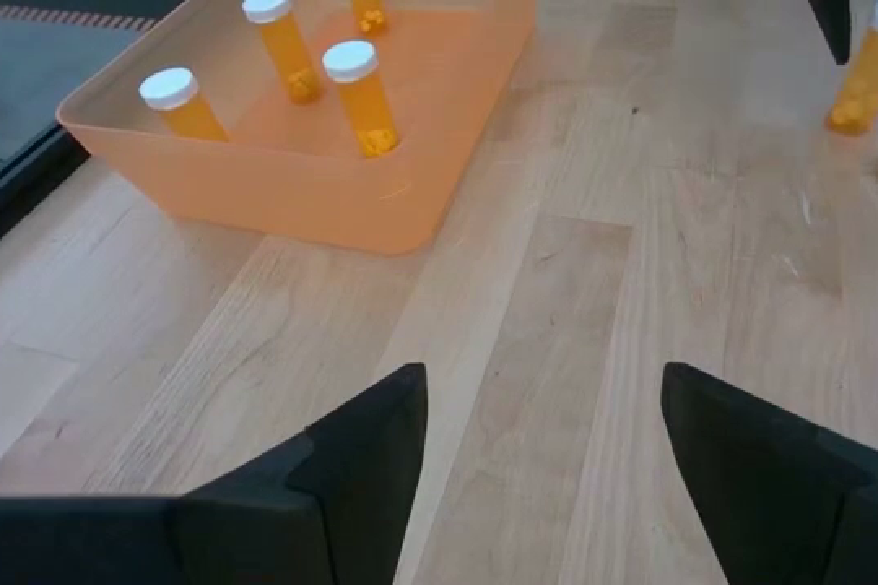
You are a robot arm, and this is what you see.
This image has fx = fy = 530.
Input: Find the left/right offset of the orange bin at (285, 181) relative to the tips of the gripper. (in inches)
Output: 4.1 inches to the left
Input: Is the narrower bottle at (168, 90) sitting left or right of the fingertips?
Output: left
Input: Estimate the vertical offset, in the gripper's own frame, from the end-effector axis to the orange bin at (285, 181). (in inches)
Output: 1.0 inches up
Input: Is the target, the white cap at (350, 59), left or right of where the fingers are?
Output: left
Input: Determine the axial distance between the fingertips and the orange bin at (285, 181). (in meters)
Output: 0.135 meters
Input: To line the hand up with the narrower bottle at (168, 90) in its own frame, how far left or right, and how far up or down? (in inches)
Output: 6.8 inches to the left; 2.5 inches up
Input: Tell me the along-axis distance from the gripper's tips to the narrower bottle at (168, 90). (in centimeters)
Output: 17.8 centimeters
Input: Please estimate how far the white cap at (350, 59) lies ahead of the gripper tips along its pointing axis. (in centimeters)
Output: 18.3 centimeters
